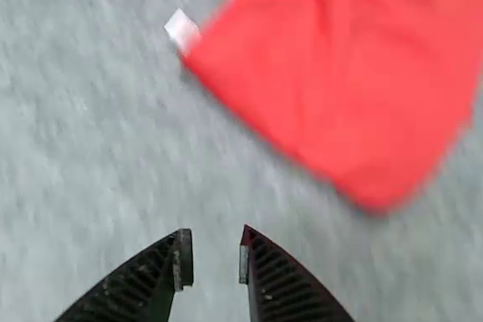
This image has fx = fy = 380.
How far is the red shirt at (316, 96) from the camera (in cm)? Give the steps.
Real size ≈ 14.3 cm
Edge pixels: (216, 96), (475, 96)
Size in the image = 475 − 216 = 259 px
Distance from the camera = focal length × real size / size in the image = 380 × 14.3 / 259 = 21.0 cm
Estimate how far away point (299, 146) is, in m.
0.207
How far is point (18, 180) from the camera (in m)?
0.210
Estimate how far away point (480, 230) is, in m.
0.217
